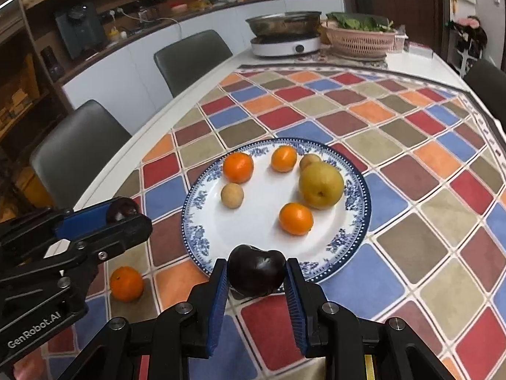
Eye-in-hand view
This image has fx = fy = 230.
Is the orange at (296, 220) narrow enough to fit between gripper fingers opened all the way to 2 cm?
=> No.
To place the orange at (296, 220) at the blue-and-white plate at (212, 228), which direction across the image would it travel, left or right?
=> Left.
